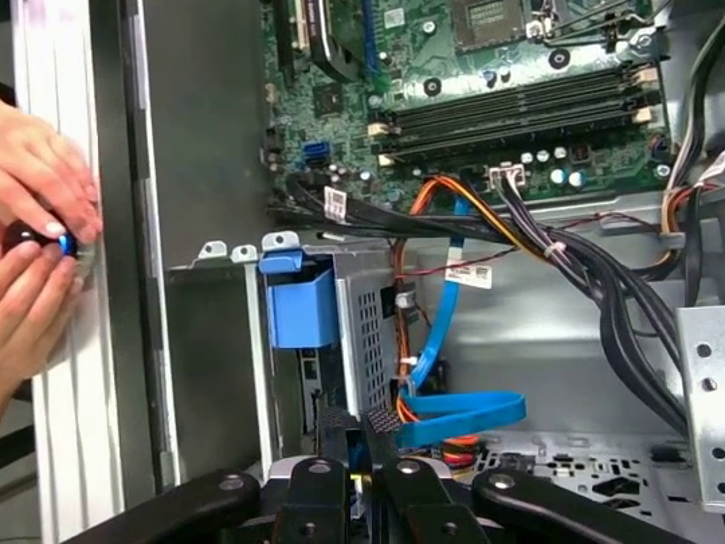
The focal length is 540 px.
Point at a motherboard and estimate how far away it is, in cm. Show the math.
Position in the image: (467, 39)
Endpoints: (266, 58), (660, 41)
Span in the image = √((660 - 266)² + (58 - 41)²) = 394 px
Physical span ≈ 25.0 cm
Depth = focal length · physical span / span in the image = 540 · 25.0 / 394 = 34.3 cm
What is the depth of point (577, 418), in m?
0.317
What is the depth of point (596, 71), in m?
0.298
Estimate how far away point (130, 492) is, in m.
0.232
